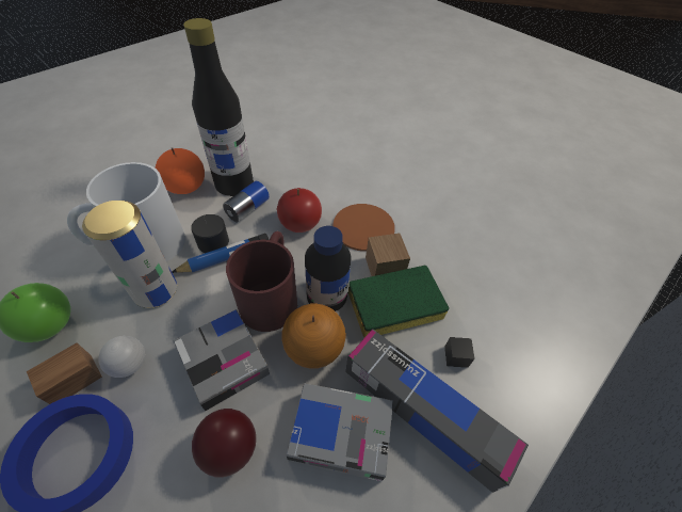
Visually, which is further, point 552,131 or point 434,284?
point 552,131

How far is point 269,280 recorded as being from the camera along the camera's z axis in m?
0.492

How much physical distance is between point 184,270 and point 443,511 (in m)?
0.388

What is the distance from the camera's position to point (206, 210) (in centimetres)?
57.3

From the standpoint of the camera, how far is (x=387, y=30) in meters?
0.987

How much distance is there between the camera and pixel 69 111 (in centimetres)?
71.3

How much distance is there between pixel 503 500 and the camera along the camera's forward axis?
36.0cm

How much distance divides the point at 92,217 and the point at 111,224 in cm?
2.3

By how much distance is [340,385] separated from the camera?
1.380 ft

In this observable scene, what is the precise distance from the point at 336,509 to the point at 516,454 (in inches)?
6.65

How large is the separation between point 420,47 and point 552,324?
29.40 inches

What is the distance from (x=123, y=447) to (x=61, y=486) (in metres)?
0.064

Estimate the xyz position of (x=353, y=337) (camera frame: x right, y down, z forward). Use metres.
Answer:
(0.014, 0.096, 0.456)

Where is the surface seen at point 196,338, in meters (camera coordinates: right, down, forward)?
(-0.156, 0.089, 0.420)

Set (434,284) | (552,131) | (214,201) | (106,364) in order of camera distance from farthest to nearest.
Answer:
(552,131) > (214,201) > (434,284) > (106,364)

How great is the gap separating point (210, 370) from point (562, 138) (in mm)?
721

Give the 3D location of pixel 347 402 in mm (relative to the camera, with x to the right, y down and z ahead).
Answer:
(7, 144, 381)

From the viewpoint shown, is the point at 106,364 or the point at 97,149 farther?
the point at 97,149

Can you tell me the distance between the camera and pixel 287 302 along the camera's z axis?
1.410 feet

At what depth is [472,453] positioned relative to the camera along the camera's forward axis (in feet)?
1.134

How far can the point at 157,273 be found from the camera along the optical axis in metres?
0.433

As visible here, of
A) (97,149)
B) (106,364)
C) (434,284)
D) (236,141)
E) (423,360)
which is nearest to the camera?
(106,364)
